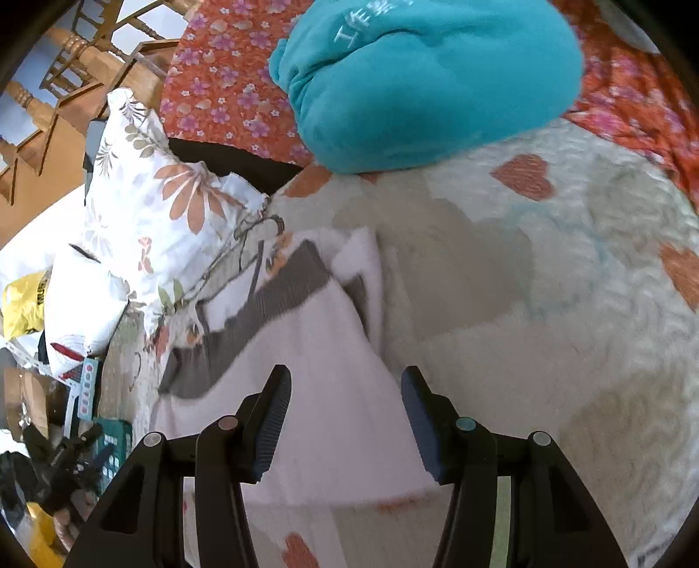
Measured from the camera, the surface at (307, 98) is twenty-two centimetres away.
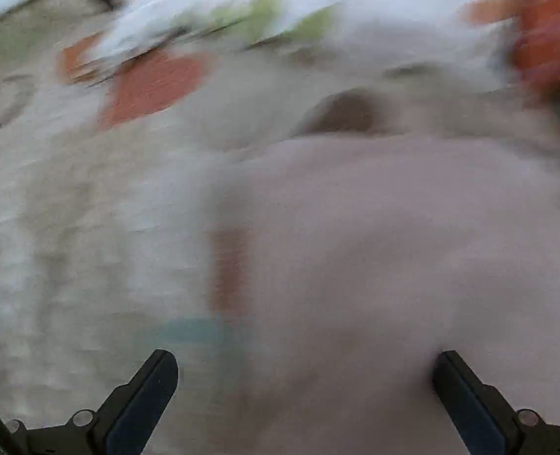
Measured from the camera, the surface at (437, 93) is twenty-one centimetres away.
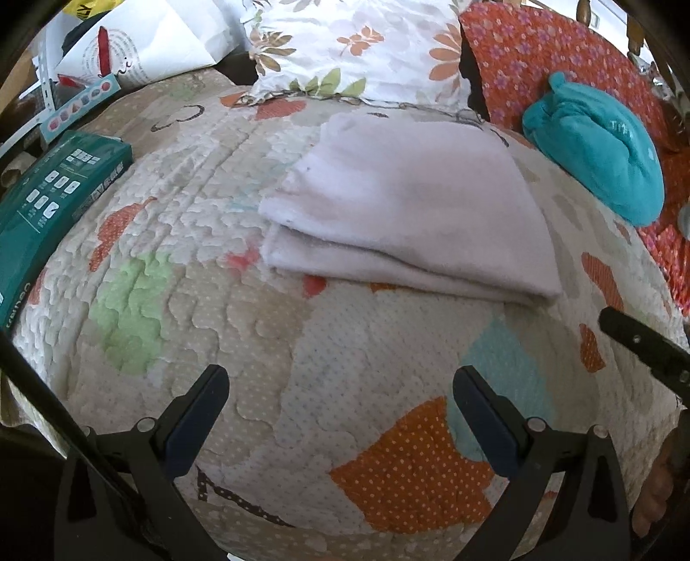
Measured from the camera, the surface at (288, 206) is sixteen centimetres away.
